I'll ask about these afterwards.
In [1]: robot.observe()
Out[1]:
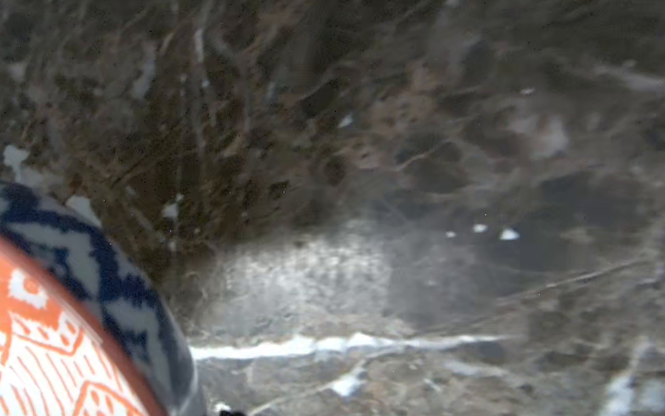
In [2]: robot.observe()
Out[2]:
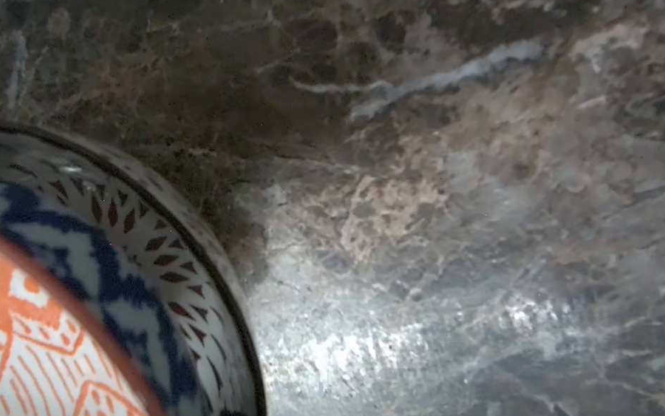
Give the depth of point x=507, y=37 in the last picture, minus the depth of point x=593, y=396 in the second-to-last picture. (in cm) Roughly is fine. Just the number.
-4

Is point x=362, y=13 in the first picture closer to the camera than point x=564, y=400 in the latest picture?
yep

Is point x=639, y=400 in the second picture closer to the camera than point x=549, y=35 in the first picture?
nope

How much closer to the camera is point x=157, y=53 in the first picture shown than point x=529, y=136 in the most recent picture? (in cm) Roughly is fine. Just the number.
2

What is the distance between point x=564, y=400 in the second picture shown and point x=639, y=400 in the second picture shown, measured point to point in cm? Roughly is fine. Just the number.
2

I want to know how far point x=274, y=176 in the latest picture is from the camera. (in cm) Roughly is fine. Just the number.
14

